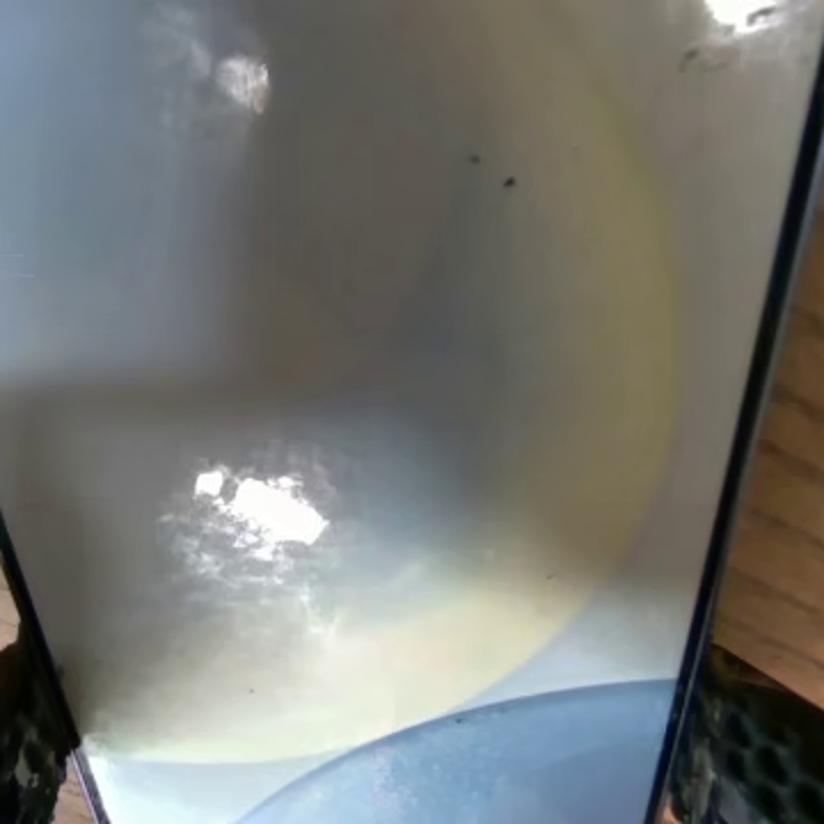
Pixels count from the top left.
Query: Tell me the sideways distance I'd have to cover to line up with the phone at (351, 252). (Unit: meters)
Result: Left: 0.001 meters
